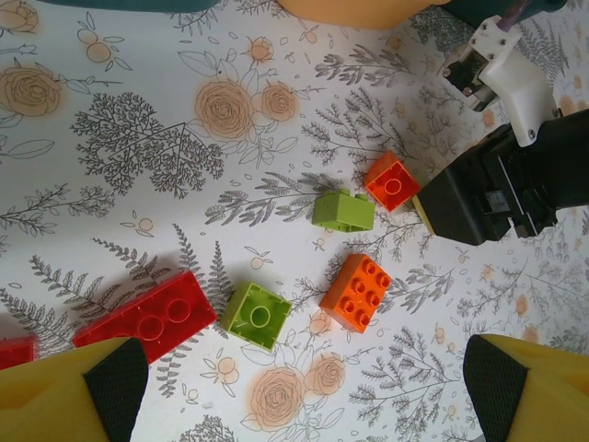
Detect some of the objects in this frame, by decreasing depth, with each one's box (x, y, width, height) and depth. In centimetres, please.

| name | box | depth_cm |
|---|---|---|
| orange toy brick | [364, 151, 57, 61] | 27.6 |
| orange toy brick | [319, 254, 72, 79] | 25.0 |
| green toy brick | [312, 189, 63, 43] | 23.7 |
| green toy brick | [220, 283, 71, 68] | 21.9 |
| red toy brick | [73, 272, 144, 92] | 19.0 |

